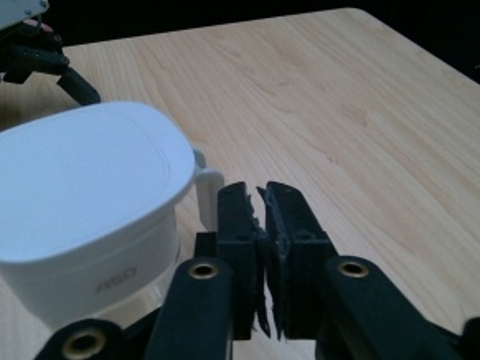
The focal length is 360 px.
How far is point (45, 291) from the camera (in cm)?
13.2
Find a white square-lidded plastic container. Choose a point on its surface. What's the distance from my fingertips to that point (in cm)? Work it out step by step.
Where the fingertips would meet: pixel (255, 207), depth ~ 11.2 cm
White square-lidded plastic container: pixel (73, 182), depth ~ 14.1 cm
Forward = object depth - fingertip depth = 14.1 - 11.2 = 2.9 cm
Right of the fingertips ~ -6.9 cm
Down from the fingertips ~ -0.8 cm
Straight-line distance = sqrt(forward**2 + right**2 + down**2) = sqrt(2.9**2 + (-6.9)**2 + (-0.8)**2) = 7.5 cm
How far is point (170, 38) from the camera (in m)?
0.453
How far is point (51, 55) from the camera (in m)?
0.306
